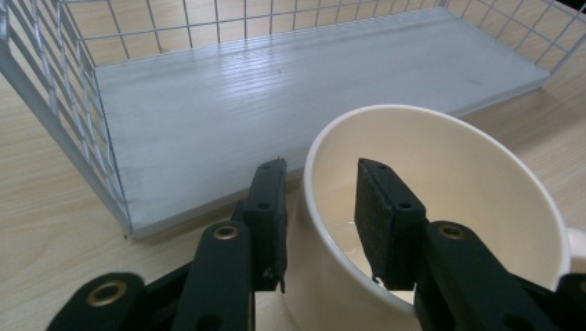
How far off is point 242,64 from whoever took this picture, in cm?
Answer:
Approximately 25.3 cm.
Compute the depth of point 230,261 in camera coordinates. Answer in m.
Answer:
Approximately 0.060 m.
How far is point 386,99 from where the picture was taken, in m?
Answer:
Approximately 0.243 m.
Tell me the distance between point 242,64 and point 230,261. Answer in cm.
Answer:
Approximately 22.1 cm.
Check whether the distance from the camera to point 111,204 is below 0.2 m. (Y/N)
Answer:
Y.
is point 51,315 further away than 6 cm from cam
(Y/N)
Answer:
Y.
